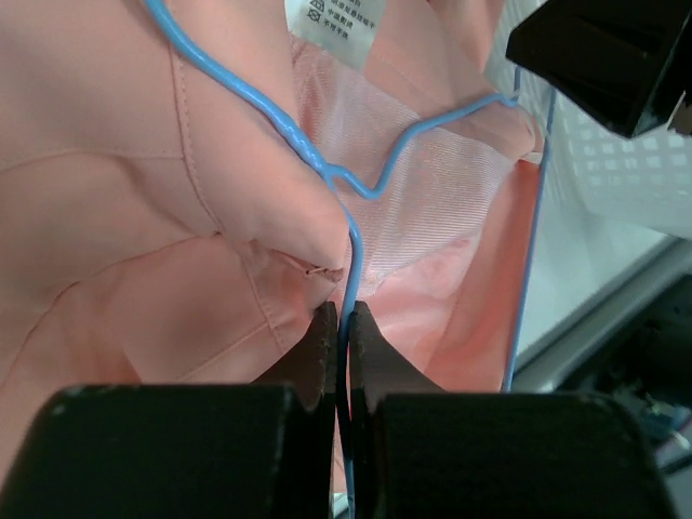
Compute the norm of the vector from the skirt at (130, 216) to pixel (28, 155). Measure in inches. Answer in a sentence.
The actual distance between the skirt at (130, 216) and pixel (28, 155) is close to 1.3 in.
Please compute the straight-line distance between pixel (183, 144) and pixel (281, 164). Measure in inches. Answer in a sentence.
The actual distance between pixel (183, 144) and pixel (281, 164) is close to 1.1 in.
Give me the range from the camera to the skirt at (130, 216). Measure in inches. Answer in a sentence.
Looking through the camera, the skirt at (130, 216) is about 5.6 in away.
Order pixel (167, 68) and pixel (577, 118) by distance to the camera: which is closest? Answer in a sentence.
The nearer to the camera, of pixel (167, 68) and pixel (577, 118), is pixel (167, 68).
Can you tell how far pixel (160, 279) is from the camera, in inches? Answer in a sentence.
The photo places pixel (160, 279) at a depth of 6.4 in.
